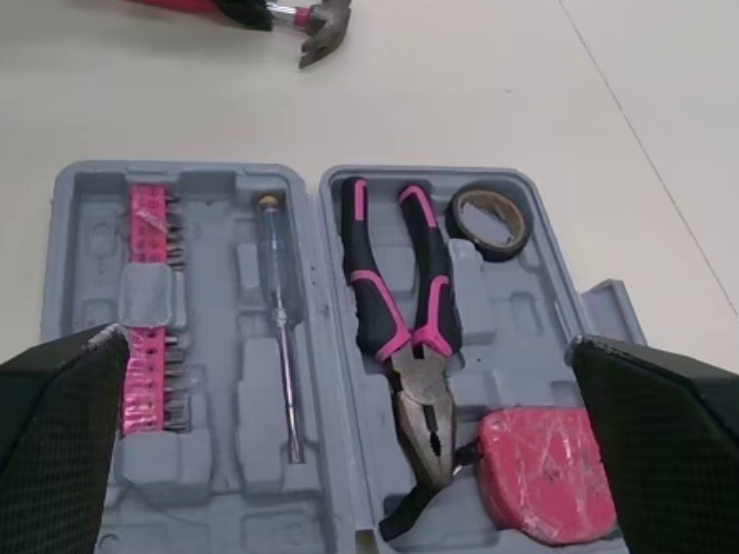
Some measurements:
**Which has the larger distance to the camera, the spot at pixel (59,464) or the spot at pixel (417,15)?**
It would be the spot at pixel (417,15).

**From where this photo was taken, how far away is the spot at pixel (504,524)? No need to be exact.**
Maybe 264 mm.

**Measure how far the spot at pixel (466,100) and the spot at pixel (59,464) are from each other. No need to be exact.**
Straight line: 381 mm.

